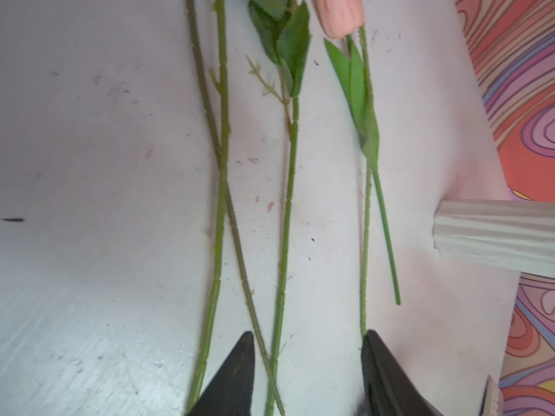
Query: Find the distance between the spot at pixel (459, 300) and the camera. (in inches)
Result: I'd say 16.2 inches.
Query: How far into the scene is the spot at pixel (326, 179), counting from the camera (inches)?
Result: About 8.9 inches from the camera.
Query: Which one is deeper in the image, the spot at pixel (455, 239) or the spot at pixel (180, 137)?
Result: The spot at pixel (455, 239) is further away.
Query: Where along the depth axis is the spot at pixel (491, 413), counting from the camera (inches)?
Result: 19.7 inches, roughly.
